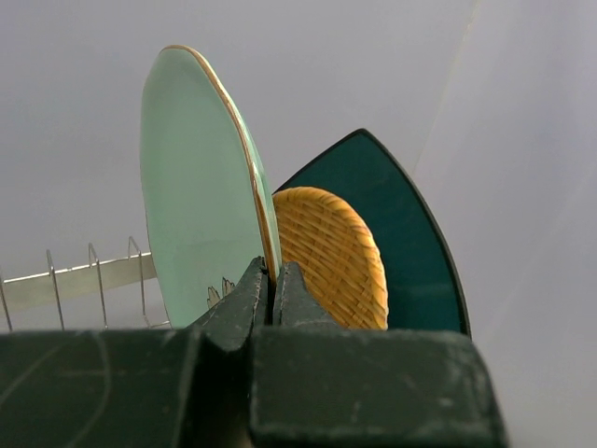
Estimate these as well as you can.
depth at the point at 484,47 (inches) = 21.8
the point at 490,198 distance from lens (inches) = 23.1
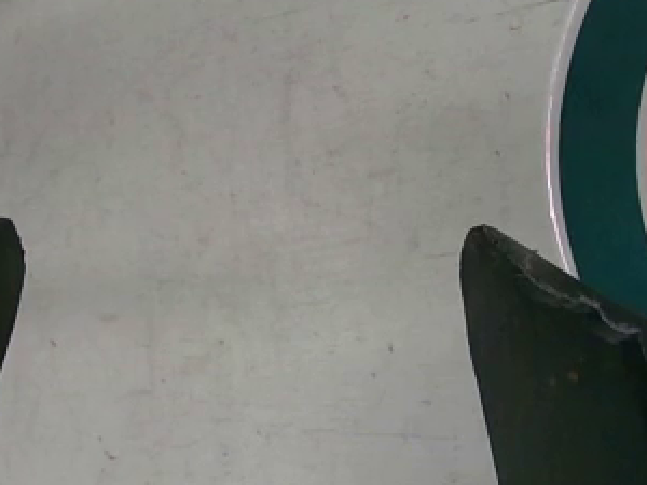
depth at the point at 221,302 (inches) = 12.3
the point at 72,352 distance from lens (inches) = 14.2
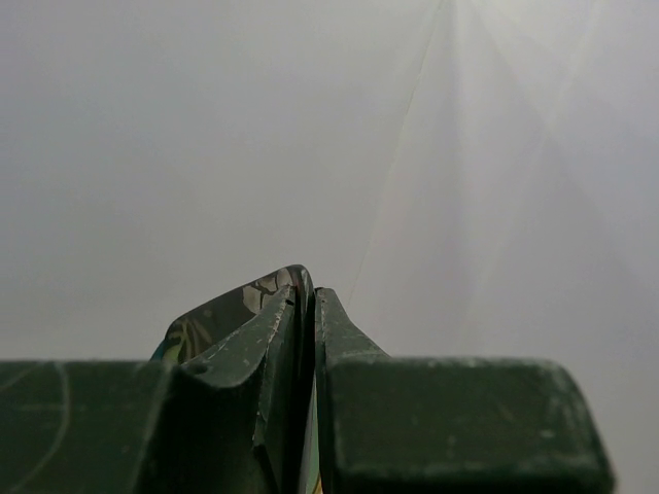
depth at the point at 517,71 (inches) = 25.0
the point at 568,16 distance from lens (inches) = 22.9
